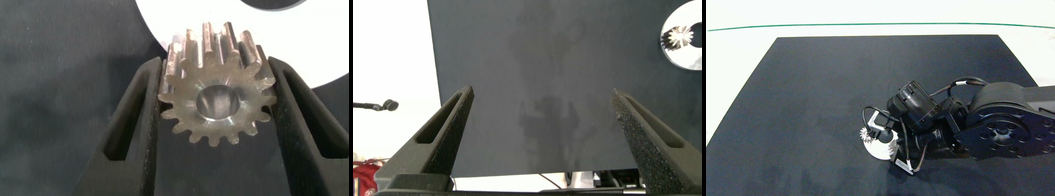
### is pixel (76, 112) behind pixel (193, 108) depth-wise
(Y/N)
Y.

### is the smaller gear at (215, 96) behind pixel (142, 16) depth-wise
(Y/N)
N.

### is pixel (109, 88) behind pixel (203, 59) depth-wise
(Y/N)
Y.

